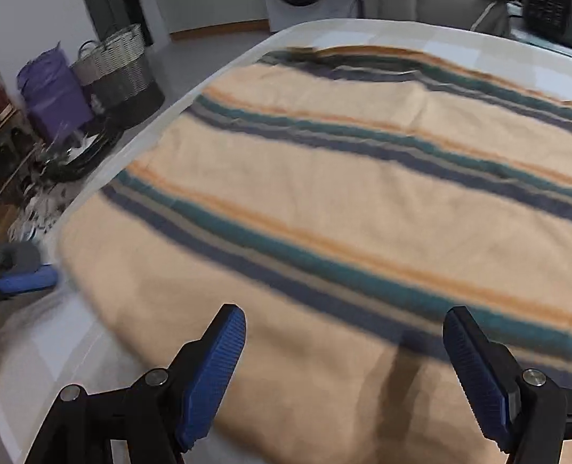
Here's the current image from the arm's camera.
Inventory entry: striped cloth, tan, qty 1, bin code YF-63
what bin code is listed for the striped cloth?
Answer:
YF-63
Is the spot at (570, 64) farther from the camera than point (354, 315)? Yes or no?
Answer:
yes
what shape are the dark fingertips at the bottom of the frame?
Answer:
They're elongated with rounded tips.
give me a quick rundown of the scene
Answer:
A tan cloth with green, dark blue and orange stripes is spread over a white surface. Two dark gripper fingers reach in from the bottom edge, and there's a blurry cluster of items, including a grey basket-like container, at the upper left.
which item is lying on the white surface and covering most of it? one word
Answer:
Cloth
